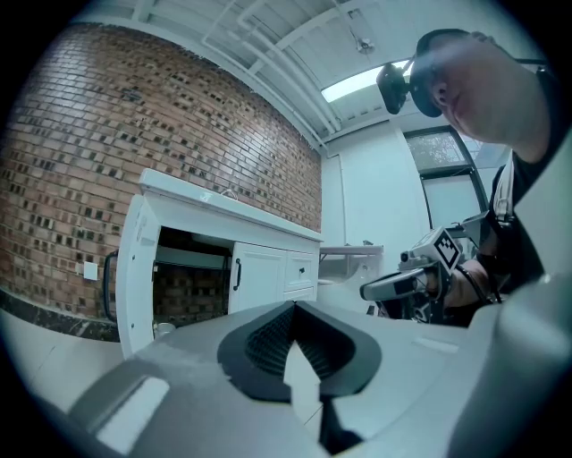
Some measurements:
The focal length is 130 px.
Please compare the point at [343, 268] and the point at [222, 287] and say which is nearer to the camera.
Answer:
the point at [222, 287]
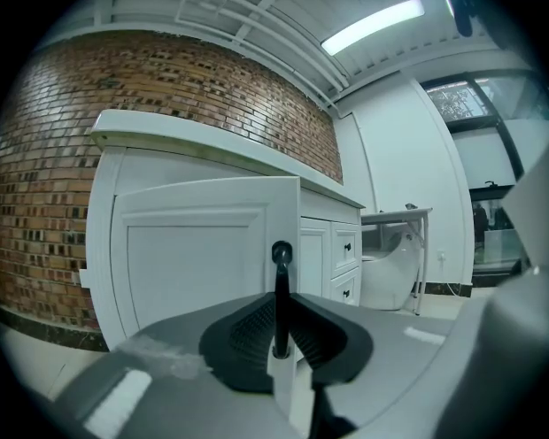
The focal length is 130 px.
Please compare the point at [300, 114] and the point at [328, 179] and say which is nearer to the camera.
Answer:
the point at [328, 179]
